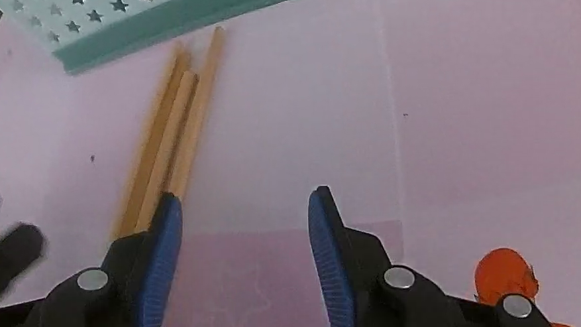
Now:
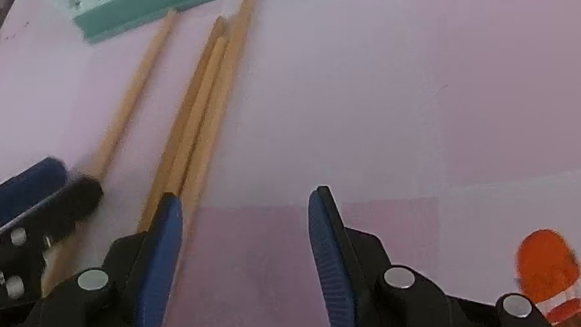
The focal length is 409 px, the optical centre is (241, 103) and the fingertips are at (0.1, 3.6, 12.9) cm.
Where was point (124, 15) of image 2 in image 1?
[101, 48]
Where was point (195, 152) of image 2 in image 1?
[171, 179]
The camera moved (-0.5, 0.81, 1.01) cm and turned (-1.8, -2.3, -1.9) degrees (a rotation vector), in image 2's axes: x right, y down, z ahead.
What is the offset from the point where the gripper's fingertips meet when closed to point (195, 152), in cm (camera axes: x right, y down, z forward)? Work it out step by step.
Match in image 1: (171, 179)
Lens distortion: too large to triangulate
Depth by eye ≈ 17.2 cm
Right of the camera = (x - centre x) · depth / focal length = (195 - 241) · 17.2 / 409 = -1.9 cm
Down from the camera = (y - centre y) · depth / focal length = (152 - 103) · 17.2 / 409 = 2.1 cm
From the fingertips = (right, down, depth) - fingertips = (-1.9, 2.1, 17.2) - (0.1, 3.6, 12.9) = (-2.0, -1.5, 4.3) cm
Would the fingertips close on that exact spot? no
